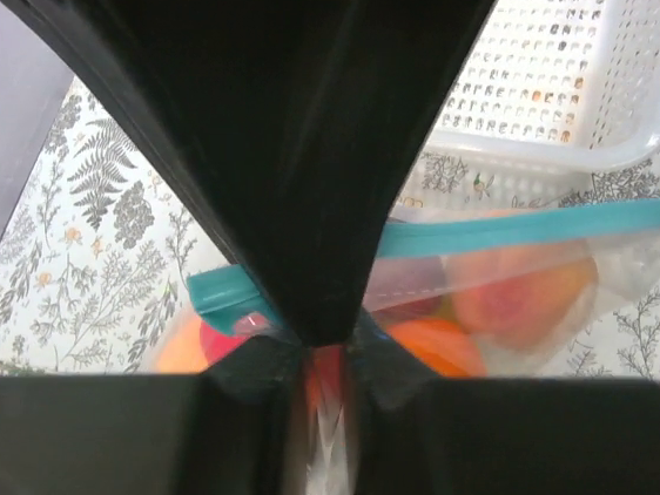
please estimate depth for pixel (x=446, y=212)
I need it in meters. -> 0.379 meters
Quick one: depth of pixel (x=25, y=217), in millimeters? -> 548 millimeters
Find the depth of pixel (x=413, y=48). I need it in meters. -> 0.073 meters
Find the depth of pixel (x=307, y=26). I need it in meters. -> 0.066 meters
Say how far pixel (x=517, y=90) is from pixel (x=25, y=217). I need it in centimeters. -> 55.7 centimeters
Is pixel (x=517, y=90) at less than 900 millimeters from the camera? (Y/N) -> Y
